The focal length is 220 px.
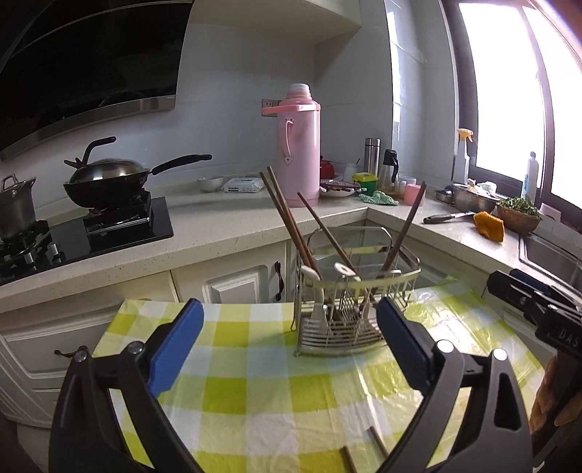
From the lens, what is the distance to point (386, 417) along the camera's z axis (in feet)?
0.639

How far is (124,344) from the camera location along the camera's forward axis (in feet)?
0.908

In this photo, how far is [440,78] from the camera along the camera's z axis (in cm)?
71.5

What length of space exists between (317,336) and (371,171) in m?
0.737

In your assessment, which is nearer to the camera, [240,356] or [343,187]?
[240,356]

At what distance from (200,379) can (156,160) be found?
2.893 feet

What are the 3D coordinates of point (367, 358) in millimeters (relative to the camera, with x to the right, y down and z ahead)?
(116, 178, 291)

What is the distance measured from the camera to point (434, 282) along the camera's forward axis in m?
0.541

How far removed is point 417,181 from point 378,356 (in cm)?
98.6

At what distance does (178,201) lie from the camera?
748 millimetres

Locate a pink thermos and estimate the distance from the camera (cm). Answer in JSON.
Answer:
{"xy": [298, 145], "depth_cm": 58.4}

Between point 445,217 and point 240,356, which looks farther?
point 445,217

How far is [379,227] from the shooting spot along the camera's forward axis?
2.183 feet

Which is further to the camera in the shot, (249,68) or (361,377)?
(249,68)

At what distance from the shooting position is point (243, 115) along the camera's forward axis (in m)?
0.925

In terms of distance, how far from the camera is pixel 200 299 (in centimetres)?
49.6

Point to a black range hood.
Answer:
(87, 73)

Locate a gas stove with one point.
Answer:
[91, 226]

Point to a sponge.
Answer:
(489, 226)

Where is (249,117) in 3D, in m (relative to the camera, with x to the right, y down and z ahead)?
(-0.194, -0.581, 0.943)

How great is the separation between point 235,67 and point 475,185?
116.8 centimetres

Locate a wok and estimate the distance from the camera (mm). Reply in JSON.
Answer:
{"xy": [108, 181], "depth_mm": 421}
